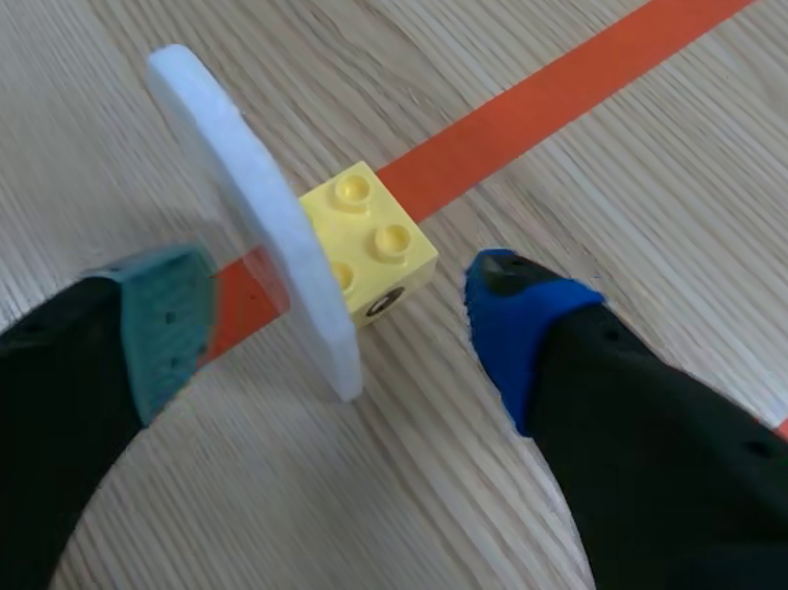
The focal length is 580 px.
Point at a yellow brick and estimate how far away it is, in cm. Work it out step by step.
Position in the image: (371, 248)
Edges: (325, 181), (402, 297)
Span in pixels = sqrt((402 - 325)**2 + (297 - 181)**2) = 139 px
Actual span ~ 3.4 cm
Distance = focal length * actual span / span in pixels = 580 * 3.4 / 139 = 14.2 cm
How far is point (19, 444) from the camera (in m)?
0.080
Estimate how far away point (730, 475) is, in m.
0.066
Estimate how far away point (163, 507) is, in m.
0.133
